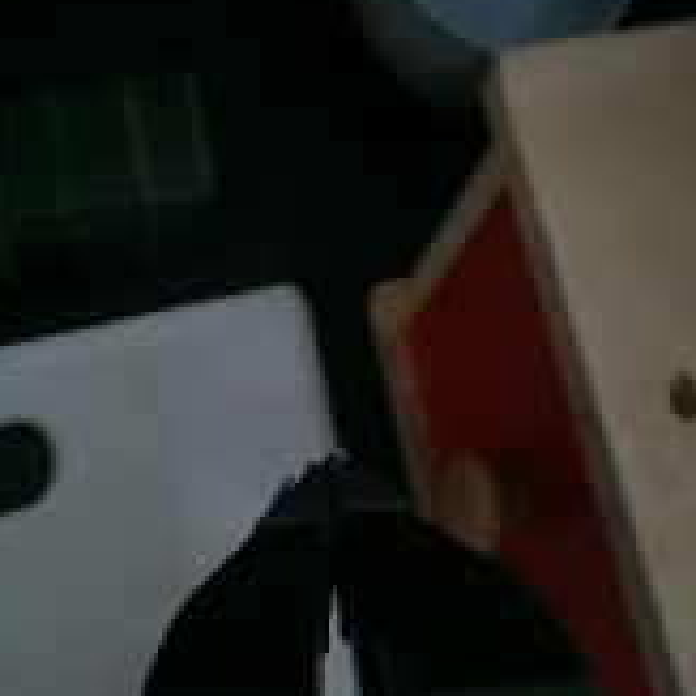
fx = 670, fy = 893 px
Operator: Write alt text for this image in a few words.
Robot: Gripper above a white board and a wooden box with a red front
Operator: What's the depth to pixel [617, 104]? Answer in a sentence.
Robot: That's 179mm.
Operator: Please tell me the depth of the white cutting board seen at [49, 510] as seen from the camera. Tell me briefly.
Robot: Around 212mm.
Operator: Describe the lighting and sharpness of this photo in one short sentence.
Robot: The photo is dimly lit and slightly blurry, with the background nearly black.
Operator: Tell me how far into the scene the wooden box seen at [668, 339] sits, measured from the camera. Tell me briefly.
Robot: Estimated at 162mm.
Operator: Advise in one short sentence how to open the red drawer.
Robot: Grip its round wooden knob and pull it gently straight outward.
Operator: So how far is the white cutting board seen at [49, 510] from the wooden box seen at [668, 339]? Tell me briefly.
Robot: ~185mm
